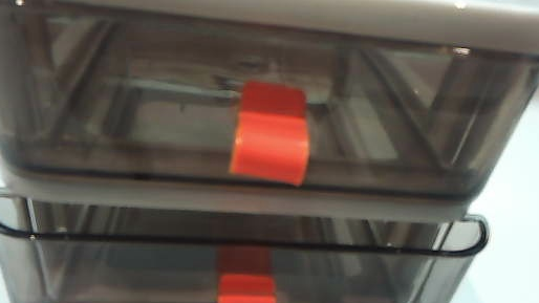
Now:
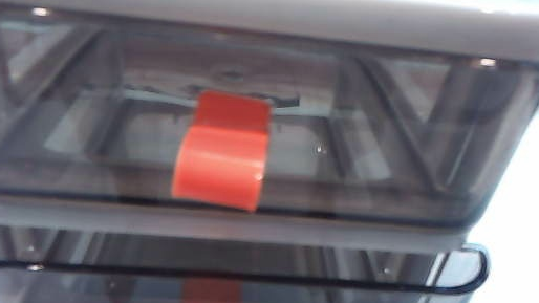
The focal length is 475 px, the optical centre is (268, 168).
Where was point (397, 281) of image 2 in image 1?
[405, 246]
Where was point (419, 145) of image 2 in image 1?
[428, 128]
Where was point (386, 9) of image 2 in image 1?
[401, 9]
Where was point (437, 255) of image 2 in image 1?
[442, 224]
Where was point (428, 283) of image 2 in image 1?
[434, 247]
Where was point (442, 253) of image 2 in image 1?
[446, 222]
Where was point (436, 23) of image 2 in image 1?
[445, 21]
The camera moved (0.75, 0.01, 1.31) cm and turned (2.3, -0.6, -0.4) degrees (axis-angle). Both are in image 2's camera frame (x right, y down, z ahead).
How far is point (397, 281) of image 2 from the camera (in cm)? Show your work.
In image 1: (405, 246)
Lens distortion: small
Without the rotation = (405, 246) rotated by (-2.3, 0.6, 0.4) degrees = (411, 267)
Disparity in x = 411 - 397 = 14 px
Pixels from centre = 411 - 268 = 143 px
Depth = (focal length · move right - pixels from centre · move ahead) / disparity = (475 · 0.75 - 143 · 1.31) / 14 = (356.25 - 187.33) / 14 = 168.92 / 14 = 12.1 cm
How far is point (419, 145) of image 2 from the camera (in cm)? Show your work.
In image 1: (428, 128)
Lens distortion: small
Without the rotation = (428, 128) rotated by (-2.3, 0.6, 0.4) degrees = (433, 148)
Disparity in x = 433 - 419 = 14 px
Pixels from centre = 433 - 268 = 165 px
Depth = (focal length · move right - pixels from centre · move ahead) / disparity = (475 · 0.75 - 165 · 1.31) / 14 = (356.25 - 216.15) / 14 = 140.1 / 14 = 10.0 cm
